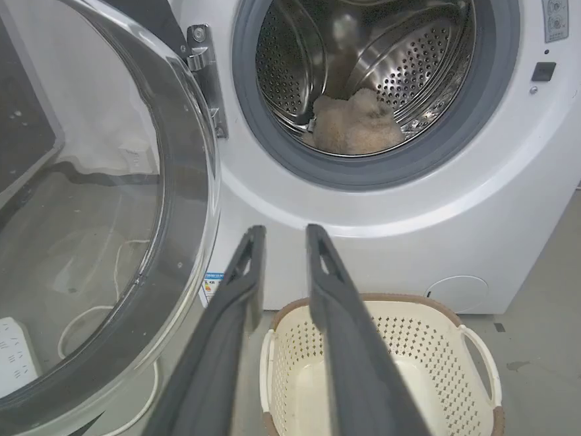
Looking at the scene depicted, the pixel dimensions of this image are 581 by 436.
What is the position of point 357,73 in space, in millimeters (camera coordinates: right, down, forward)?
(153, -332, 735)

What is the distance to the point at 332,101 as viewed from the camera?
0.726 m

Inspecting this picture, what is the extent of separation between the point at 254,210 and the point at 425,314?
1.067ft

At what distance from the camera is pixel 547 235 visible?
0.497 m

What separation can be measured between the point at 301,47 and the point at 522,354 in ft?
2.527

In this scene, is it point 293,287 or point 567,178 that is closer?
point 567,178

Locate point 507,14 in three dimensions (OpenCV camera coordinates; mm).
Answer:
(236, -222, 337)

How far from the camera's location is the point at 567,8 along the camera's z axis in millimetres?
330

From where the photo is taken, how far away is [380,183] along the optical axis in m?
0.486

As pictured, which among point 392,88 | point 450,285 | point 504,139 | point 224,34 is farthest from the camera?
point 392,88

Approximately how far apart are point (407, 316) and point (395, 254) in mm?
106

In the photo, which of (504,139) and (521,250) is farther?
(521,250)

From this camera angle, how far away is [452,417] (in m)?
0.481

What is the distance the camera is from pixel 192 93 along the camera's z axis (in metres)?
0.236

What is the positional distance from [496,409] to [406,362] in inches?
8.34

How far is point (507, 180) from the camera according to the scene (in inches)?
17.56

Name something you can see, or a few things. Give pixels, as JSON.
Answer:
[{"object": "door", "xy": [35, 216]}]

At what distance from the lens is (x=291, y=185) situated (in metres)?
0.499
